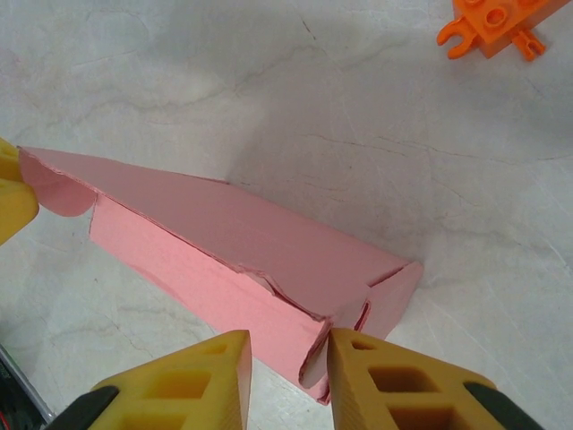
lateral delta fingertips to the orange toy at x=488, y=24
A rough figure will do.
Around 4 inches to the right.
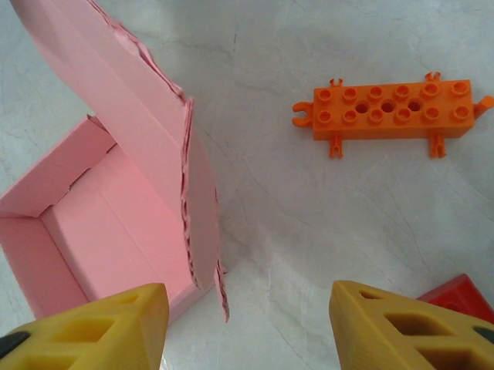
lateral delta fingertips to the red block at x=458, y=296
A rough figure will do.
Around 5 inches to the right.
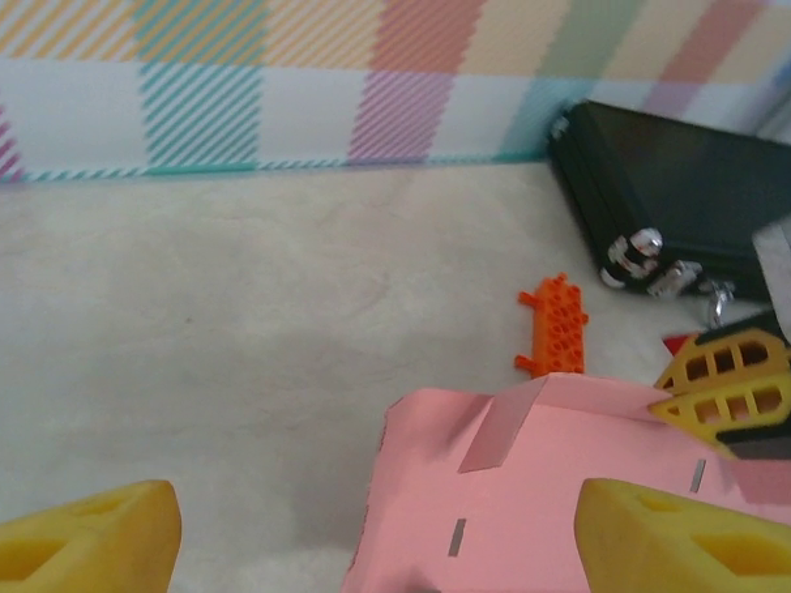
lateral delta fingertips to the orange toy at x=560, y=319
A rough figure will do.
Around 6 inches to the right.
